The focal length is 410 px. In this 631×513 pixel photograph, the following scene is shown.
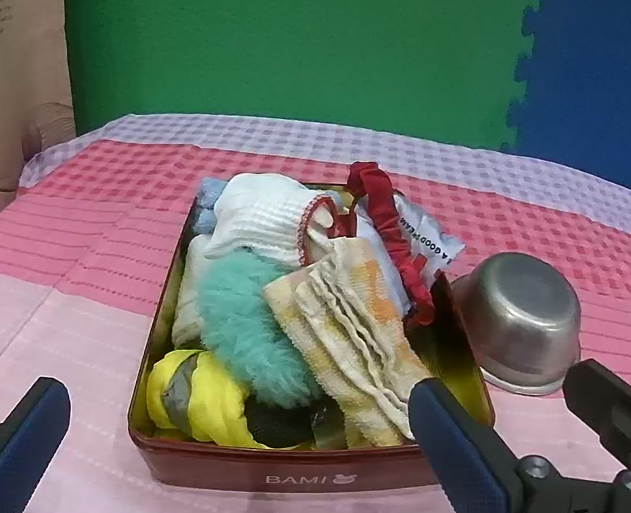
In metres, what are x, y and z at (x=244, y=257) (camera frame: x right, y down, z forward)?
(-0.039, 0.001, 0.219)

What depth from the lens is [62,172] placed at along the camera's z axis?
444mm

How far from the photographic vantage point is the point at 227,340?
0.186 meters

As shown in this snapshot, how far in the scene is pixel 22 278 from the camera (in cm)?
28.5

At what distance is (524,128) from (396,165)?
25.0 cm

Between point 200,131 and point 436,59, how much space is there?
1.204 ft

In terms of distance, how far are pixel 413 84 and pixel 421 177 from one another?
0.554 ft

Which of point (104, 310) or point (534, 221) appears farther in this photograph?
point (534, 221)

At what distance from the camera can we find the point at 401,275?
0.830ft

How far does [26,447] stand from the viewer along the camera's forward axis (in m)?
0.067

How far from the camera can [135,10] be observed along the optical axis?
524 millimetres

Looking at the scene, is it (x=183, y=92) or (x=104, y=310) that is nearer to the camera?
(x=104, y=310)

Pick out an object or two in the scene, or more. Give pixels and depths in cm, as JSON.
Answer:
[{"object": "yellow cloth", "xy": [206, 399], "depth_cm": 18.5}, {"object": "red tin", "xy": [308, 478], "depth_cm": 17.1}, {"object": "orange-and-cream towel", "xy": [348, 337], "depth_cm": 19.2}, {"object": "pink checked tablecloth", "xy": [45, 317], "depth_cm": 25.5}, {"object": "steel bowl", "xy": [522, 320], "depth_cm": 24.8}, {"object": "white sock", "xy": [262, 218], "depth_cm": 22.6}]

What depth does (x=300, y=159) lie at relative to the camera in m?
0.503

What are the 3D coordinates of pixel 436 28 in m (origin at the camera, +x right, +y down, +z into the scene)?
(0.188, -0.321, 0.498)

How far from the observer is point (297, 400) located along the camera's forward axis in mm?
189

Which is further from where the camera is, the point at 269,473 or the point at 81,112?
the point at 81,112

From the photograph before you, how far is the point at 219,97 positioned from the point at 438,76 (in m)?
0.345
